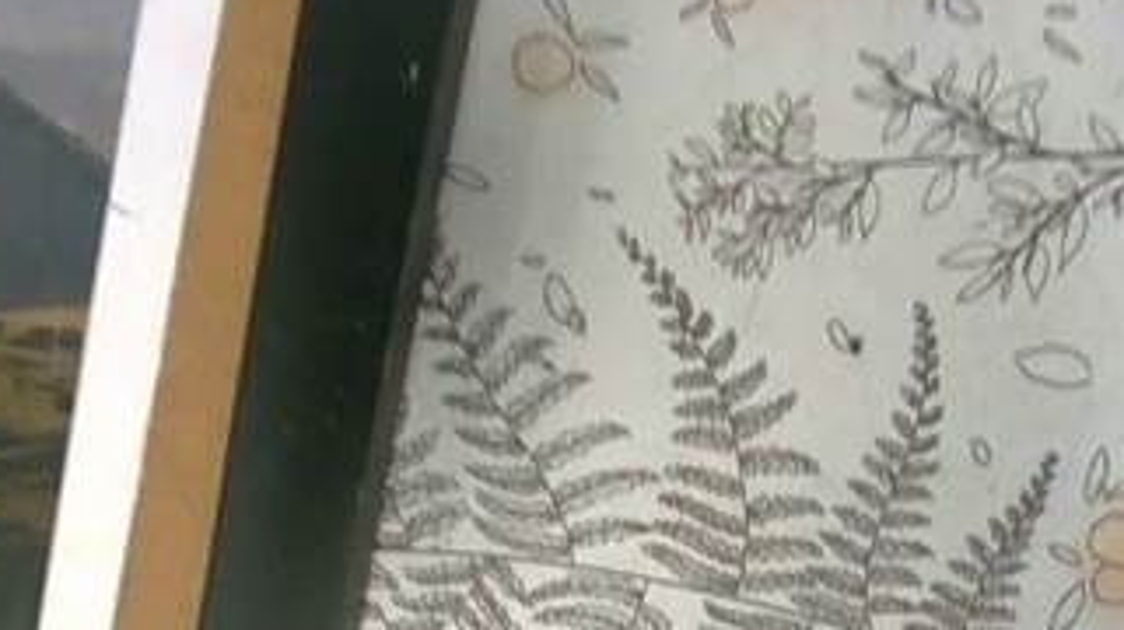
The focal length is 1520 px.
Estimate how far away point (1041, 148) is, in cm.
20.5
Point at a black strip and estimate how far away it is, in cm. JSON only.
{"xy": [369, 211], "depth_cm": 21.7}
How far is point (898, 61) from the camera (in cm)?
20.5
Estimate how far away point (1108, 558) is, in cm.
21.5
